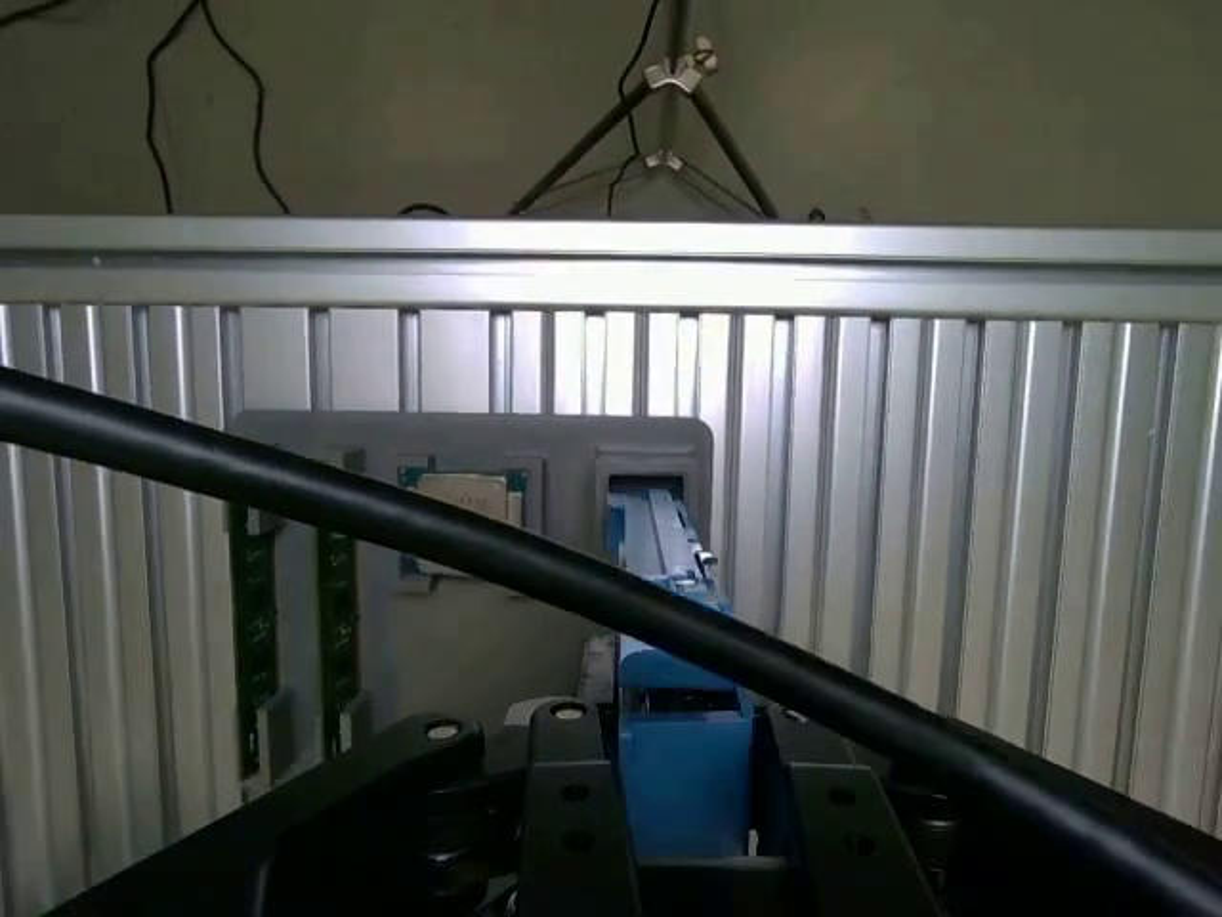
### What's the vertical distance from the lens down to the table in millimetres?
323

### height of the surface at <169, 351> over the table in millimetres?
0

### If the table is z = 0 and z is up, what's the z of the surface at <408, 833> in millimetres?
236

